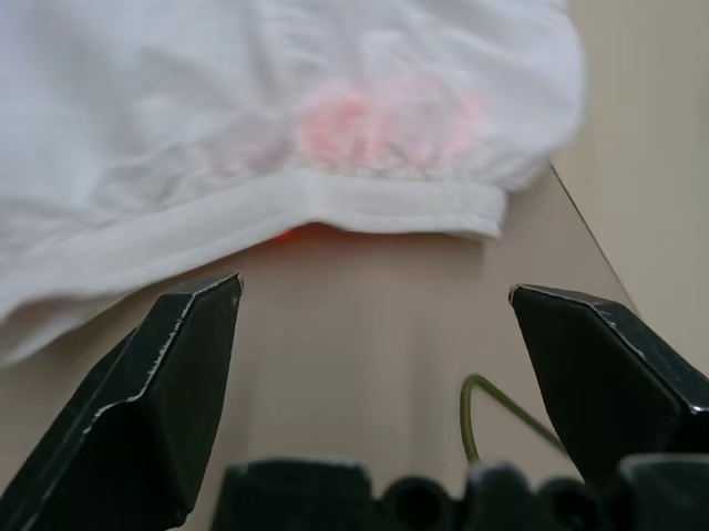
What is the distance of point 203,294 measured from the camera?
0.08 meters

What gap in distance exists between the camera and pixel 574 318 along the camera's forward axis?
7.6cm

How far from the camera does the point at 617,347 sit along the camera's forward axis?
0.07 m

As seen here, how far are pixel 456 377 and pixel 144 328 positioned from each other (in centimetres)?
15.8

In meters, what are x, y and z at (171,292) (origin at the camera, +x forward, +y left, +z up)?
(0.077, 0.031, -0.005)

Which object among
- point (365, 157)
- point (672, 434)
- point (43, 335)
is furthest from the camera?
point (365, 157)

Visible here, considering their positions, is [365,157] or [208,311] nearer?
[208,311]

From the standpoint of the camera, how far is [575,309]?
76mm

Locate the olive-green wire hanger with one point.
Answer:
(475, 383)

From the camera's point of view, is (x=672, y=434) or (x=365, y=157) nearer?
(x=672, y=434)

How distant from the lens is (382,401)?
0.18m

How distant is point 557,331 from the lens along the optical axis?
0.269 feet

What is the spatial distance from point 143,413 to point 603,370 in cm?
6.8

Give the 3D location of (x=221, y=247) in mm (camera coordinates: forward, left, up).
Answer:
(170, 50, 7)

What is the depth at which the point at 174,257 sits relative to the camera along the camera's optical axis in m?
0.16

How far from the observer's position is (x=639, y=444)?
0.06 metres
